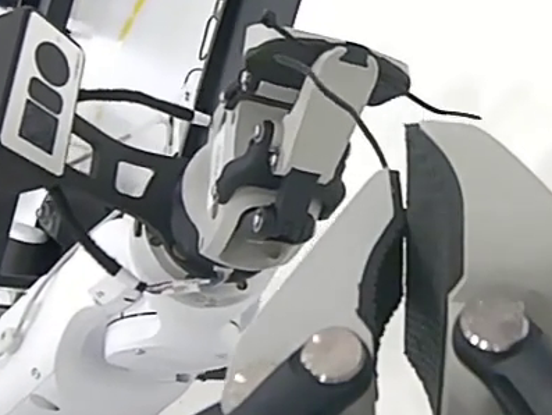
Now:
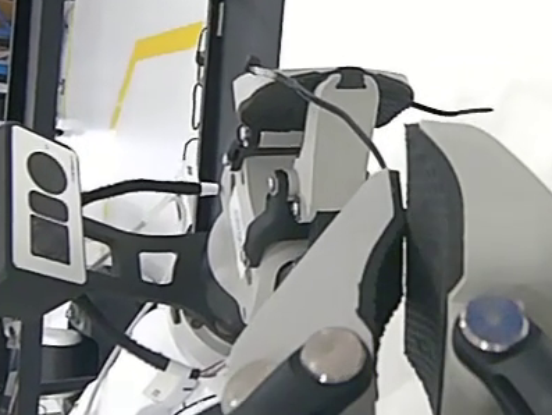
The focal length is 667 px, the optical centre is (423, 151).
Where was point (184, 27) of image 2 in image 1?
out of view
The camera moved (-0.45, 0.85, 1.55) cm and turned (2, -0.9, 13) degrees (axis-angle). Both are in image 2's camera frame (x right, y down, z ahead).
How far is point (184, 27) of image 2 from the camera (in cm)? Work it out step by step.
In image 1: out of view, so can't triangulate
Depth by eye ≈ 266.9 cm
